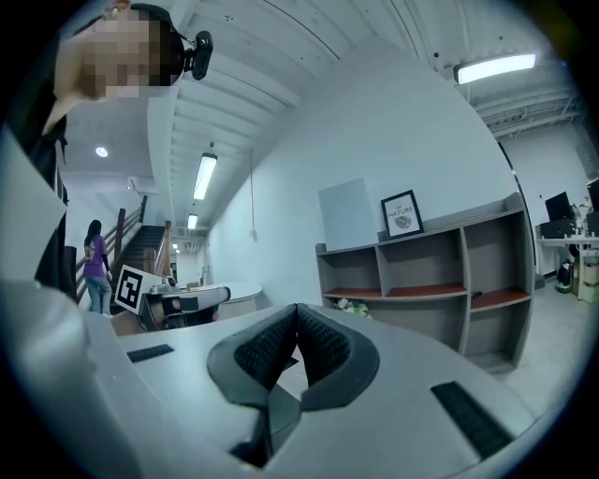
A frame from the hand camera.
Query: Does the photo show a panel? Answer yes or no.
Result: yes
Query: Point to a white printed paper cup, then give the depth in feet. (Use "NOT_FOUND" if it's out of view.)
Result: NOT_FOUND
